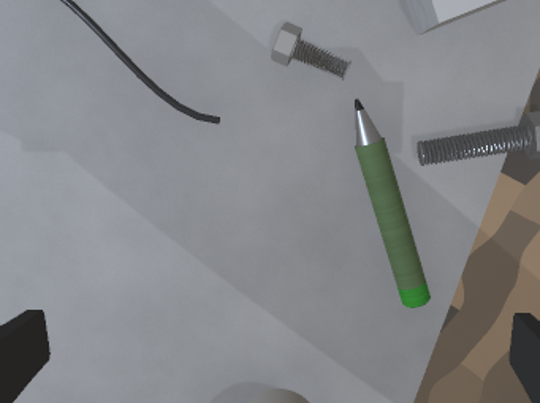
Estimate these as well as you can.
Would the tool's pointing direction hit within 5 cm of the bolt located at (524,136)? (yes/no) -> no
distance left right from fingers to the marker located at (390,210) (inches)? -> In the left-right direction, the marker located at (390,210) is displaced from the claw by 1.6 in right.
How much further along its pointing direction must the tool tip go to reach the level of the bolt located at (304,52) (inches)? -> The remaining forward travel before the fingers are even with the bolt located at (304,52) is 5.0 in.
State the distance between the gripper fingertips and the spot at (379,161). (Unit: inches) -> The straight-line distance between the gripper tips and the spot at (379,161) is 5.1 in.
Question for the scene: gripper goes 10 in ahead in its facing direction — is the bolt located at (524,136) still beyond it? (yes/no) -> no
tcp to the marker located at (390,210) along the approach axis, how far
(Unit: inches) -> Moving straight along its axis, the tool tip reaches the level of the marker located at (390,210) after 4.8 in.
